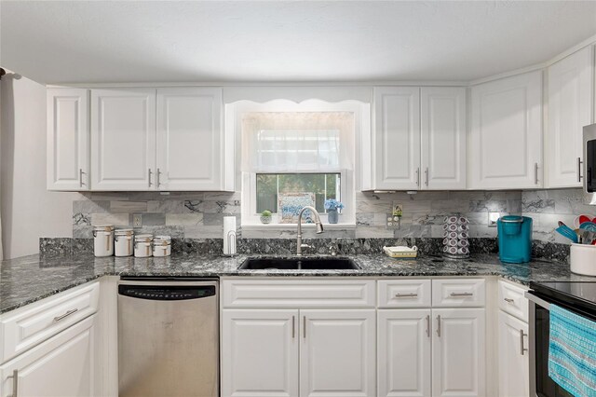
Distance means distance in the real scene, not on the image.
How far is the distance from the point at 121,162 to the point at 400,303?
212cm

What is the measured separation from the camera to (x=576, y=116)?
181cm

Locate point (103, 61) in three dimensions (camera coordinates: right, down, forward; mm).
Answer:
(-1193, -844, 2010)

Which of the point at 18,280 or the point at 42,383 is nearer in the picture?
the point at 42,383

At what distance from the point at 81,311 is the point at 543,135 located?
2.91 m

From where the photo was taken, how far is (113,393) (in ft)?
6.38

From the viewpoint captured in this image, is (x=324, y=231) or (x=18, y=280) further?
(x=324, y=231)

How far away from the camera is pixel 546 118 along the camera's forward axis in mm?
2039

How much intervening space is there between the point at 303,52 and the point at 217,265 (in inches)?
55.9

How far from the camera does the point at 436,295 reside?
1.96 meters

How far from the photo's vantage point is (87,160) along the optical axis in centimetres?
234

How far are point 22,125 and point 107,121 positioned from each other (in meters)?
0.87

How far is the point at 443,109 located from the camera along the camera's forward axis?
2330mm

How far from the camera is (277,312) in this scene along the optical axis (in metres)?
1.96

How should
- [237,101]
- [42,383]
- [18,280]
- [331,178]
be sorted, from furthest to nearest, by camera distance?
[331,178] → [237,101] → [18,280] → [42,383]

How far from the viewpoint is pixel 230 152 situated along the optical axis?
2502 mm

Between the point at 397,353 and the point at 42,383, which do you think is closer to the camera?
the point at 42,383

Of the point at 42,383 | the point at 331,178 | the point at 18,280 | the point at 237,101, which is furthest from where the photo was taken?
the point at 331,178

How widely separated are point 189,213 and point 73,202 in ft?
3.11

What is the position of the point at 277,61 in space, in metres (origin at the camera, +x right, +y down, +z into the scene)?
(-0.12, -0.84, 2.01)

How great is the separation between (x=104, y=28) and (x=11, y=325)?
1413 millimetres

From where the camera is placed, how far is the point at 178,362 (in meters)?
1.93

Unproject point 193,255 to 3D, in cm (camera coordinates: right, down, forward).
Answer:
(-80, 44, 250)
